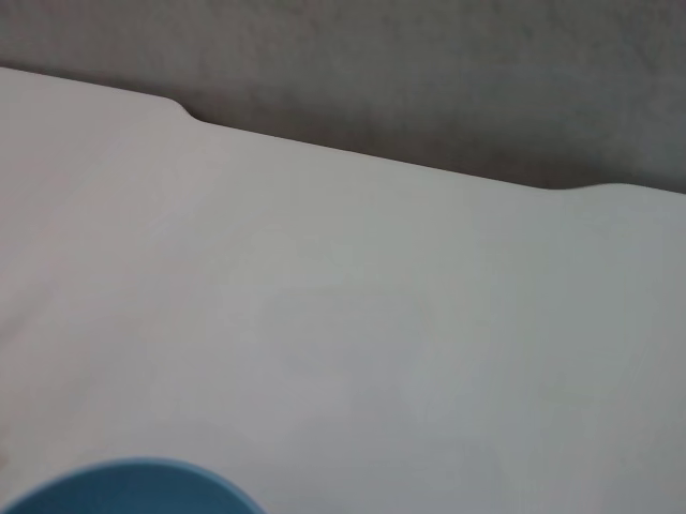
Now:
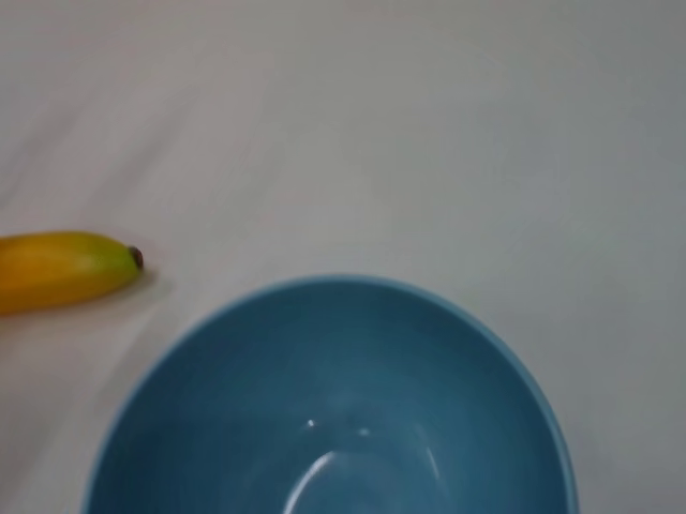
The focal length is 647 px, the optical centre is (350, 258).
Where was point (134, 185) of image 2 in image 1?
out of view
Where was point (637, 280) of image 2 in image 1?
[415, 475]
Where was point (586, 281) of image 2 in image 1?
[376, 474]
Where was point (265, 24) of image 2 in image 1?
[144, 228]
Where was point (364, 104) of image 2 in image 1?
[217, 305]
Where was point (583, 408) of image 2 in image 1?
out of view
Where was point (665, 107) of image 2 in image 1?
[452, 328]
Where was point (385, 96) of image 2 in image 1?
[235, 300]
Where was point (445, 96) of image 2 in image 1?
[285, 304]
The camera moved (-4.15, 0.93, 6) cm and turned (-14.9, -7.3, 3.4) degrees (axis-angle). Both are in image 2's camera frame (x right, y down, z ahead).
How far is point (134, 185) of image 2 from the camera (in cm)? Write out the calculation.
In image 1: out of view, so can't triangulate
Depth by eye ≈ 37.2 cm
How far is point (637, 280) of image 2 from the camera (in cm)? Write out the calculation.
In image 1: (415, 475)
Lens distortion: small
With the camera's turn undone = (415, 475) rotated by (14.9, 7.3, -3.4) degrees = (502, 295)
Parallax in x = 502 − 637 = -135 px
Pixels from centre = 502 − 350 = 152 px
Depth = (focal length × move right − pixels from centre × move ahead) ÷ parallax = (647 × (-4.15) − 152 × 6) ÷ (-135) = (-2685.05 − 912) ÷ (-135) = -3597.05 ÷ (-135) = 26.6 cm
